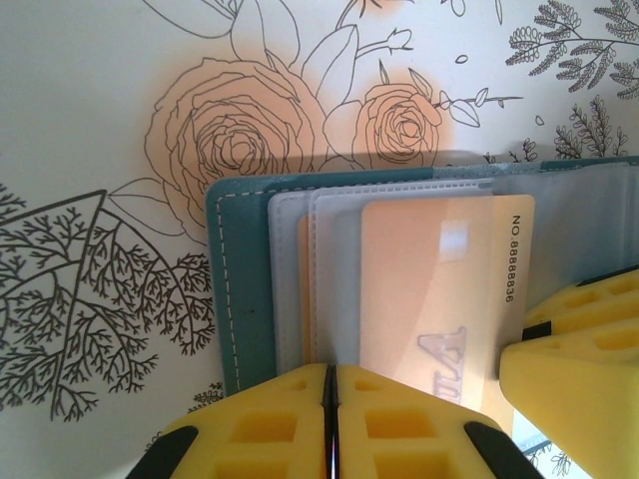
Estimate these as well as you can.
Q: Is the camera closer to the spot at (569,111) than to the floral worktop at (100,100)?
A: No
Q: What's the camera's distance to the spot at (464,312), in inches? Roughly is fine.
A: Somewhere near 4 inches.
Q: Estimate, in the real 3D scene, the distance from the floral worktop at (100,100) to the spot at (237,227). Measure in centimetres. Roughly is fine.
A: I get 4 centimetres.
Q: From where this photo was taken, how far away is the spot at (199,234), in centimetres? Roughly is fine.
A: I'd estimate 8 centimetres.
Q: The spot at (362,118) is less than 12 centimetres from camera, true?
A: Yes
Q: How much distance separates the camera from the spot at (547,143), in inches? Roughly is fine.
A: The camera is 5 inches from the spot at (547,143).
